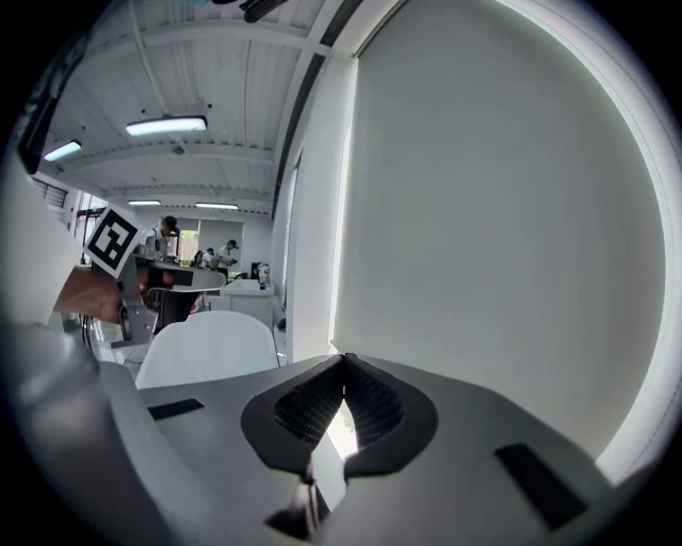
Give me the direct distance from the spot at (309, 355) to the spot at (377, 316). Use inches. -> 16.7 inches
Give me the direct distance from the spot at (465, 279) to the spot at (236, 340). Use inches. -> 47.9 inches
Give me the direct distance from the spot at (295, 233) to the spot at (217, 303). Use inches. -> 60.2 inches
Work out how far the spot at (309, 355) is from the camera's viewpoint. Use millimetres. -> 670 millimetres
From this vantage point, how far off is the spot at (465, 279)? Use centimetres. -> 22.7 centimetres
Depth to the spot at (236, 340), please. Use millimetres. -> 917 millimetres
